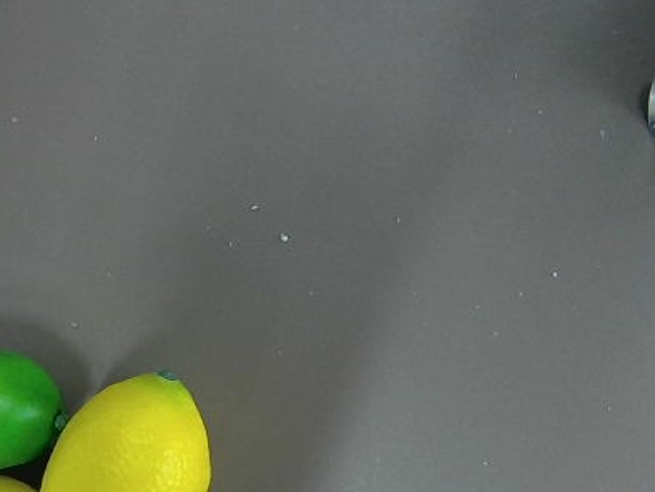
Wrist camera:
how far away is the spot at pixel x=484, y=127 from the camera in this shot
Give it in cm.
34.1

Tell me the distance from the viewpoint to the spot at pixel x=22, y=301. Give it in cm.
35.7

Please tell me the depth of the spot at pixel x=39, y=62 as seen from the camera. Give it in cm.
36.0

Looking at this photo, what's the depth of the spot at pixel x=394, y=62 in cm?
34.6

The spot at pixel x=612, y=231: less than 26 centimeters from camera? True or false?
False

